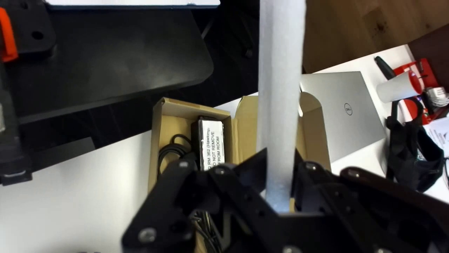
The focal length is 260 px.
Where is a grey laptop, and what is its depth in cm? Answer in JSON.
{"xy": [353, 125], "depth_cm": 76.0}
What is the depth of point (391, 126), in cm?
89.1
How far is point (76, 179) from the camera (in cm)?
32.5
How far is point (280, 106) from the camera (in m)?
0.120
